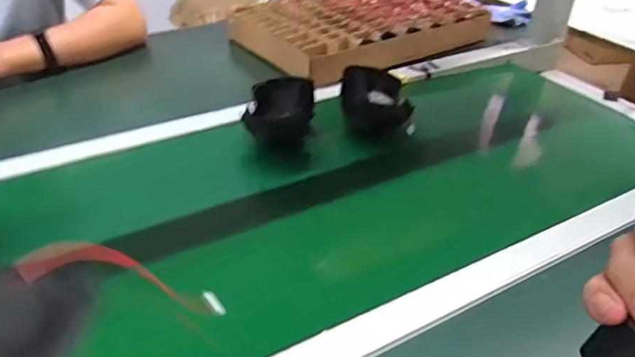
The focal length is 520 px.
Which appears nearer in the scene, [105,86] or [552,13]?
[105,86]

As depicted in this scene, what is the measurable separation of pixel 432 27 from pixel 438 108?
0.949ft

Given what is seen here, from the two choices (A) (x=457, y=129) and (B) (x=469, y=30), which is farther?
(A) (x=457, y=129)

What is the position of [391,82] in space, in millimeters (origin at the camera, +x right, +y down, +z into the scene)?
(116, -146, 816)

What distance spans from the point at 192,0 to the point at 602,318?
228.5 centimetres

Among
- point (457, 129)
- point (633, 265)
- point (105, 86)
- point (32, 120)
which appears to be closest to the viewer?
point (633, 265)

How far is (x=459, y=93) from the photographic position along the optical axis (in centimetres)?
124.8

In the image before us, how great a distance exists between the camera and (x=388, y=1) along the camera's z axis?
45.02 inches

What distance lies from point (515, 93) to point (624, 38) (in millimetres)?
601

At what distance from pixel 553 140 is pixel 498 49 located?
0.892 ft

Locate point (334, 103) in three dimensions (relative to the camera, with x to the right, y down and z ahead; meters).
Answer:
(0.026, -0.109, 0.771)

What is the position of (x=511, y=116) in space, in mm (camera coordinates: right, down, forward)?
(463, -144, 1247)

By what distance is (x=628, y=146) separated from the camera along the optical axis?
109.6 centimetres

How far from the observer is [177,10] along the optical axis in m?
2.302

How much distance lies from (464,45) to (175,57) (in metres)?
0.617

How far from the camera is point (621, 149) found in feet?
3.660

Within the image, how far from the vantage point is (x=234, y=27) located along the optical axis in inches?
41.17

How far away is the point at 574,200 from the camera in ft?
4.316

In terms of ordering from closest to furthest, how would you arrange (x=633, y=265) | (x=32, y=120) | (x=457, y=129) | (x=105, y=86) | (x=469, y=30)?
(x=633, y=265) → (x=32, y=120) → (x=105, y=86) → (x=469, y=30) → (x=457, y=129)

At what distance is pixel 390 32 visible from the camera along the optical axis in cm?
99.8

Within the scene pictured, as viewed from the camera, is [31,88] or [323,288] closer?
[31,88]

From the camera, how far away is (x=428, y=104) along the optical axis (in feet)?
4.257

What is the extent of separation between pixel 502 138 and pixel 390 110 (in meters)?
0.632
